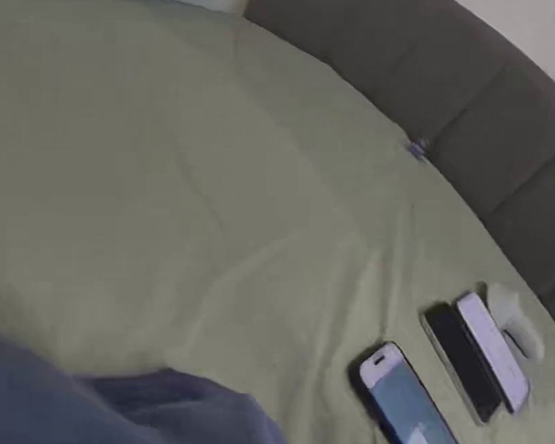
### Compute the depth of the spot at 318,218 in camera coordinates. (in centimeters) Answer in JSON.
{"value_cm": 39.8}

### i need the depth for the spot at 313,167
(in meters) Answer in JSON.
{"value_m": 0.467}

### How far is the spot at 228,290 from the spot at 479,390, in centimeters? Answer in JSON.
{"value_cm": 30.5}

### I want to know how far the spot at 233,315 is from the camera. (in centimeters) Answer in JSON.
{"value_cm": 26.2}

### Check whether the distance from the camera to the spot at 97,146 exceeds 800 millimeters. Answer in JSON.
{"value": false}

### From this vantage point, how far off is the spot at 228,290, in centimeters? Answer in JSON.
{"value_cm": 27.5}

